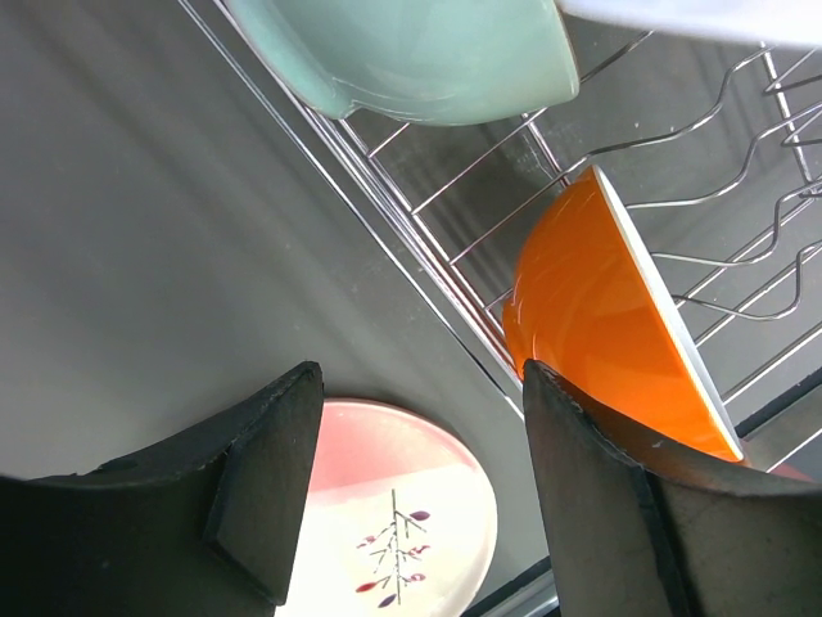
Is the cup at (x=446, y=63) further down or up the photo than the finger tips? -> Up.
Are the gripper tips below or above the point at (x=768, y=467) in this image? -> Above.
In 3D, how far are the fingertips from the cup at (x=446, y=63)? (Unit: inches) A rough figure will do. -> 3 inches.
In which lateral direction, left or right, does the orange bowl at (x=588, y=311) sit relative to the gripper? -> Right.
